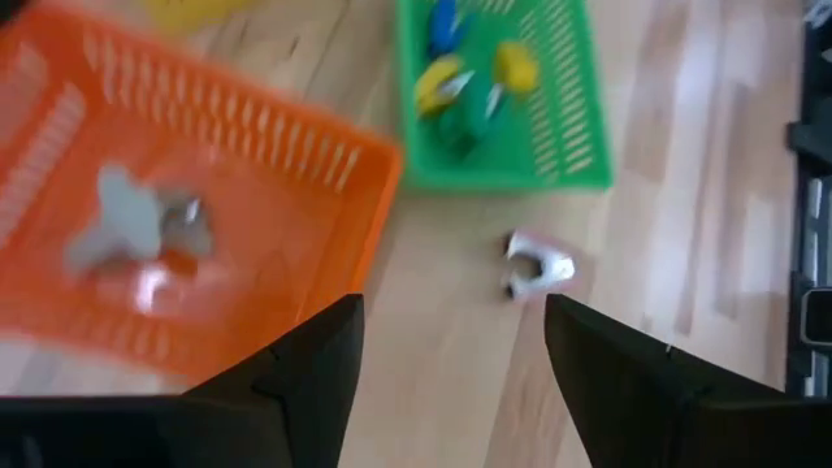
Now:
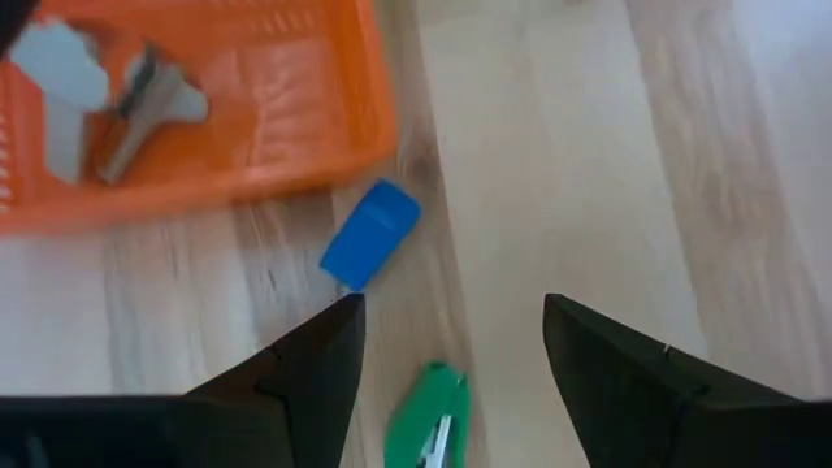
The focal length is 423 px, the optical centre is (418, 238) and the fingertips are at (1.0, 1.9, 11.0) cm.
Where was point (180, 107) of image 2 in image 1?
[188, 242]
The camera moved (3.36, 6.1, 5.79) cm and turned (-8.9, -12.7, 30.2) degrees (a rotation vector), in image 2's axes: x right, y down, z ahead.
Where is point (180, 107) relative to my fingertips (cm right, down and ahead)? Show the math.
Match in image 1: (188, 242)
Lens distortion: small
Corrected for the turn = (188, 242) rotated by (8.9, 12.7, -30.2) degrees = (309, 263)
Disparity in y = 263 - 107 = 156 px
Pixels from centre = 263 - 238 = 25 px
Depth = (focal length · move down - pixels from centre · move ahead) / disparity = (423 · 6.1 - 25 · 5.79) / 156 = (2580.3 - 144.75) / 156 = 2435.55 / 156 = 15.6 cm
Right of the camera = (x - centre x) · depth / focal length = (180 - 418) · 15.6 / 423 = -8.8 cm
Down from the camera = (y - centre y) · depth / focal length = (107 - 238) · 15.6 / 423 = -4.8 cm
Offset = (right, down, depth) - fingertips = (-8.8, -4.8, 15.6) - (1.0, 1.9, 11.0) = (-9.8, -6.7, 4.6) cm
Between the fingers? no
